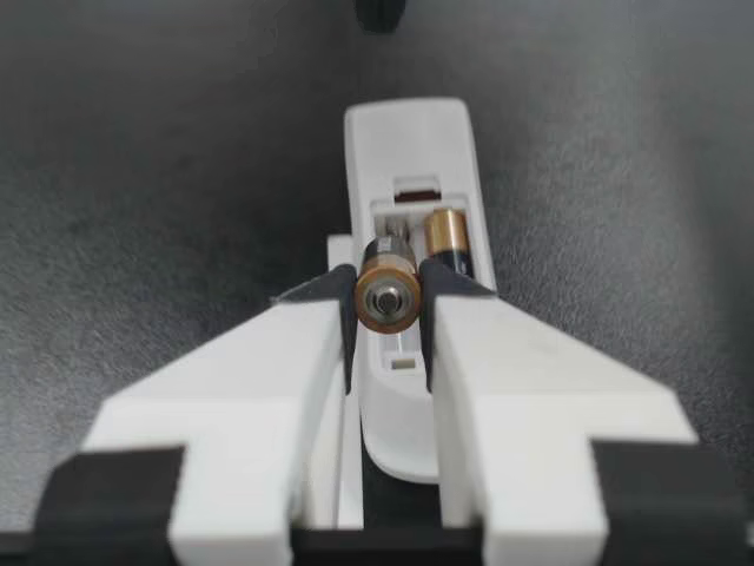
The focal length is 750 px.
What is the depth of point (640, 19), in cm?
33.3
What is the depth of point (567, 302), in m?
0.260
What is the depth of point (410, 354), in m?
0.222
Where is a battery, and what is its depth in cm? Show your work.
Position in the image: (445, 236)
Edges: (426, 247), (468, 240)
Apparent size = √((468 - 426)² + (247 - 240)²) = 43 px
Physical size ≈ 1.4 cm
Depth = focal length · physical size / apparent size = 750 · 1.4 / 43 = 24.4 cm
